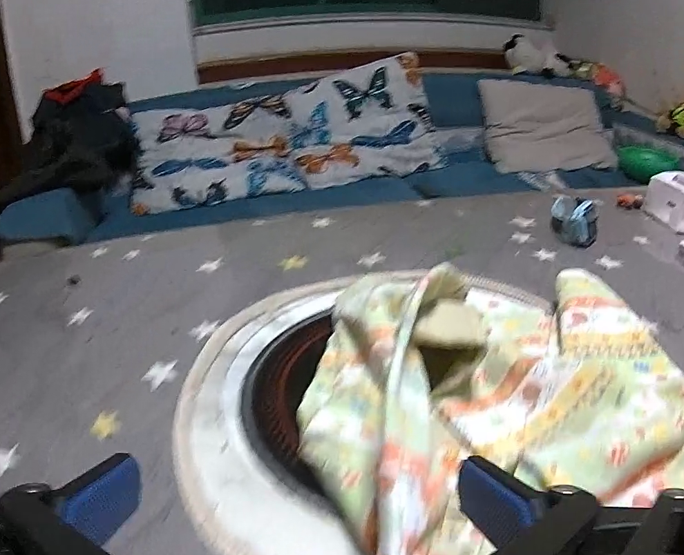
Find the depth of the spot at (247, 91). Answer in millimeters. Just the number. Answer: 1911
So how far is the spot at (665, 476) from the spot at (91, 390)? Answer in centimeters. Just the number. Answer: 37.4
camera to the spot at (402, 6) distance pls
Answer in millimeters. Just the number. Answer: 2683
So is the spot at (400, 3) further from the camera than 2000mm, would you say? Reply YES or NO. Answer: YES
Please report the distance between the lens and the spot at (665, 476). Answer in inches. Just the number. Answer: 8.7
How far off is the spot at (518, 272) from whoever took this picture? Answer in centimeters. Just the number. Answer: 46.6
